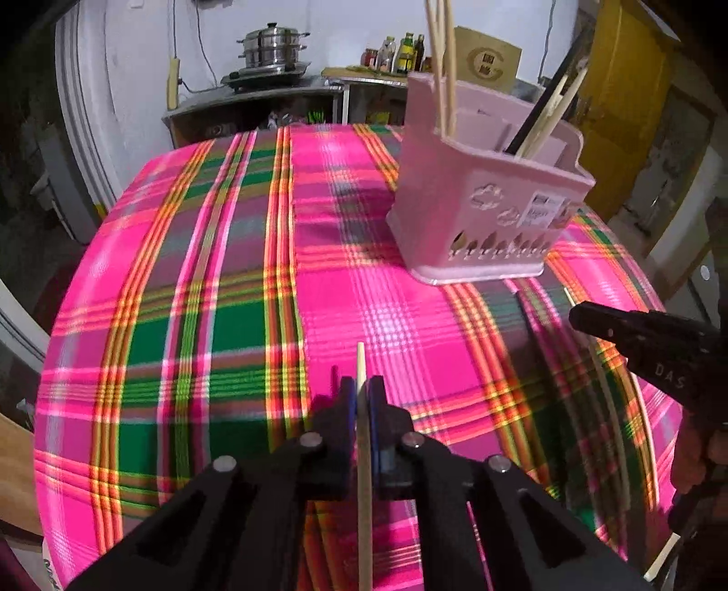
Which is nearer to the camera, would you say: point (503, 374) or the plaid tablecloth seen at (228, 273)? Reply in plain English.
Answer:
Point (503, 374) is closest.
In three-dimensional space, how far apart are the plaid tablecloth seen at (228, 273) and point (250, 317)? No need to be exact. Reply in plain English.
Answer:
I'd say 2 inches.
Could you estimate how far point (267, 214) is from the camera? No need to be exact. Reply in plain English.
Answer:
The depth is 10 inches.
